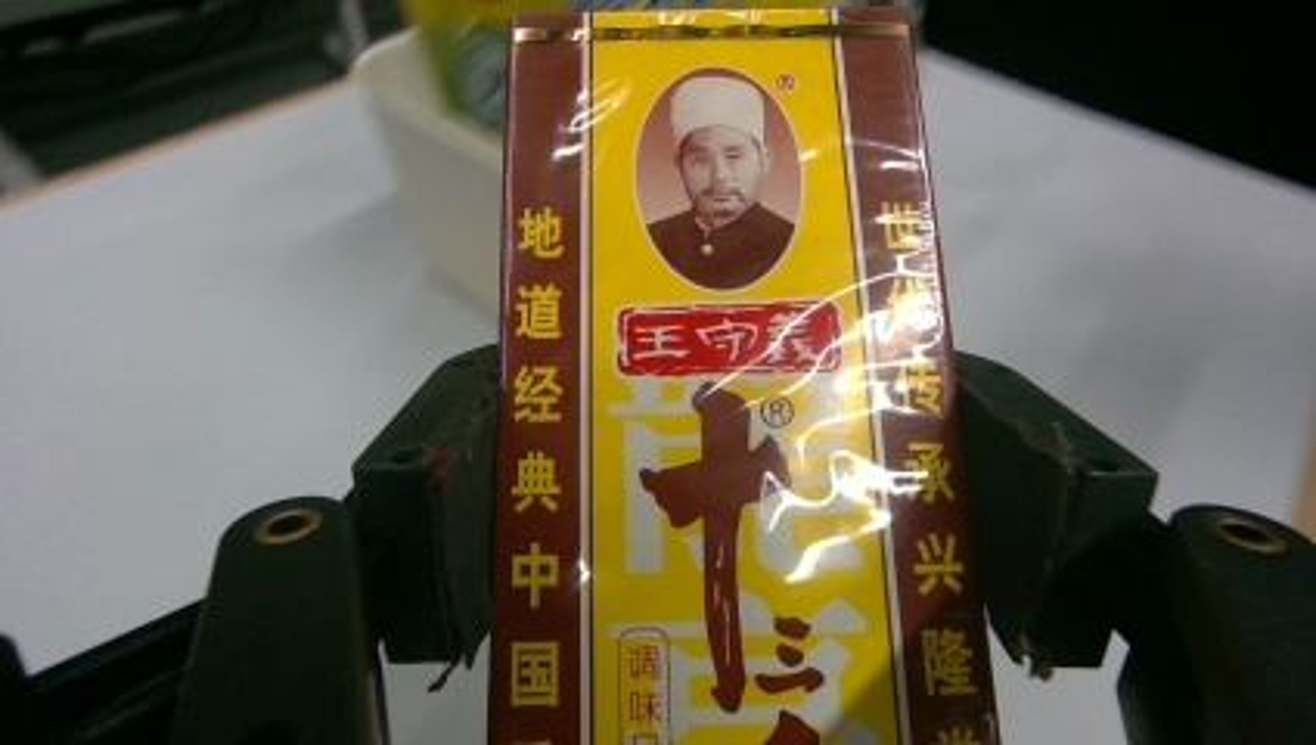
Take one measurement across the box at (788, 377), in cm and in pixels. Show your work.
Physical size ≈ 5.3 cm
Opposite edges: (504, 377), (954, 377)
Size in the image = 954 - 504 = 450 px
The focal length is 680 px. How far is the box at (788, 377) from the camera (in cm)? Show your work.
Distance = focal length × physical size / size in the image = 680 × 5.3 / 450 = 8.0 cm
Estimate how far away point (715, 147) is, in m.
0.086
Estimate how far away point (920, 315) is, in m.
0.081
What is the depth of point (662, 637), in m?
0.072
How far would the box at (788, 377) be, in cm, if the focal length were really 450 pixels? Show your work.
Distance = focal length × physical size / size in the image = 450 × 5.3 / 450 = 5.3 cm
